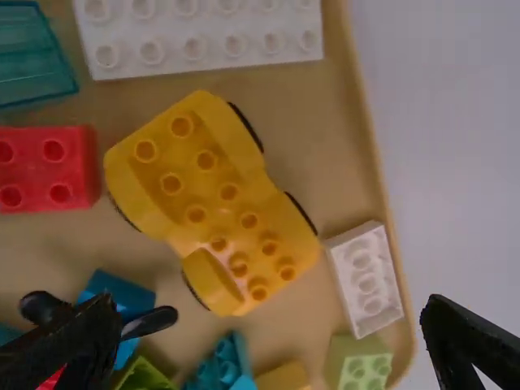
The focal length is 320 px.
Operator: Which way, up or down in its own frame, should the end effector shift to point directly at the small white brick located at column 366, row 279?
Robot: down
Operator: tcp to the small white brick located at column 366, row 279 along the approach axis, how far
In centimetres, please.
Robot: 7.0 centimetres
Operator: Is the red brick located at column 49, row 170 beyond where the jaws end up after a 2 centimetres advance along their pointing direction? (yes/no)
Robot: yes
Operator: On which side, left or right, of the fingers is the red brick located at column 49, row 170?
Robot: left
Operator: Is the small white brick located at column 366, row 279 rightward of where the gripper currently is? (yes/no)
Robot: yes
